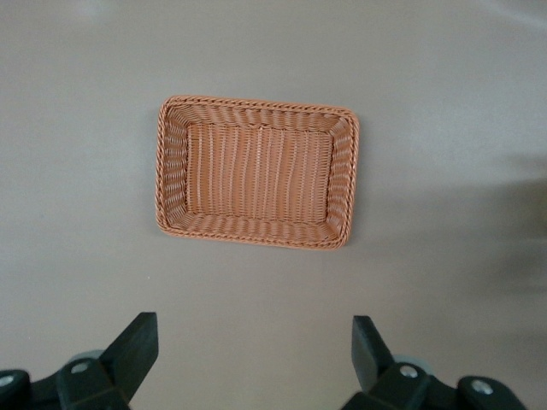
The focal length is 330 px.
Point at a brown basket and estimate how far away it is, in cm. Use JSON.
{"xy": [255, 171], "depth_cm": 62.4}
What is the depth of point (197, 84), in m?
0.61
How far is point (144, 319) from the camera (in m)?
0.14
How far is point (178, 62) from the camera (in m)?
0.61
